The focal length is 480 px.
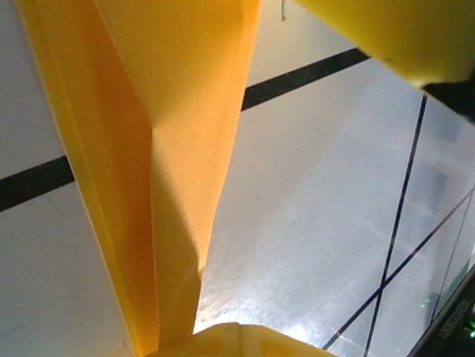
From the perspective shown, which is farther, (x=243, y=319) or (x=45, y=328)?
(x=243, y=319)

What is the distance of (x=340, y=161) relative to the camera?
118 millimetres

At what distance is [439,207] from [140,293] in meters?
0.169

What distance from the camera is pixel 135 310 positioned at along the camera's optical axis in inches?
3.01

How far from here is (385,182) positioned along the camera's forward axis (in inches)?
5.82

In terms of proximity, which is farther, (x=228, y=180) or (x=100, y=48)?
(x=228, y=180)

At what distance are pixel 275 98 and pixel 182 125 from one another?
0.026m

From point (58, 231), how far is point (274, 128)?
4.5 centimetres

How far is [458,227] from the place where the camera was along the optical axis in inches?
10.25

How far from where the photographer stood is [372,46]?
0.045 metres

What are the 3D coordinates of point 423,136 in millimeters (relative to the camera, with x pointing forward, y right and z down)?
(159, 61, -14)

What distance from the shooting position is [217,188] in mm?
79

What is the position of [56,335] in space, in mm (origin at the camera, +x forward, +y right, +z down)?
(69, -26, 23)

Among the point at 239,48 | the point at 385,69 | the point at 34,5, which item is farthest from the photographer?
the point at 385,69

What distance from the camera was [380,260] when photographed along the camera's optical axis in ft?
0.569

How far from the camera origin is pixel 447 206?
22.2 centimetres

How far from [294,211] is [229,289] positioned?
2.3 cm

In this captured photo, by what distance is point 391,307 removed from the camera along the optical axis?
0.694 ft

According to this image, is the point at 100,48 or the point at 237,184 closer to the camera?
the point at 100,48

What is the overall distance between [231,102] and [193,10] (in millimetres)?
16

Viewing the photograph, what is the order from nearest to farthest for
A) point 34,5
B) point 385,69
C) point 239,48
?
point 34,5 → point 239,48 → point 385,69

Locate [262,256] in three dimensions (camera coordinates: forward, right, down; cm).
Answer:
(10.6, 0.5, 1.7)
